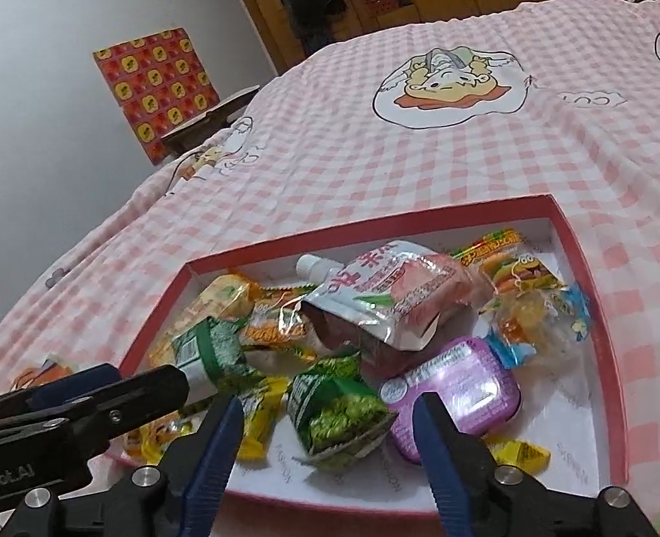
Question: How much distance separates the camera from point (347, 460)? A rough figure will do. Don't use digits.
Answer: fifteen centimetres

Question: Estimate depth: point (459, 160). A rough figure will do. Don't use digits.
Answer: thirty-six centimetres

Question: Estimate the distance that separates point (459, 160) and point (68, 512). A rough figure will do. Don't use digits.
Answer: thirty-nine centimetres

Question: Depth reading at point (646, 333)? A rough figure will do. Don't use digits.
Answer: thirteen centimetres

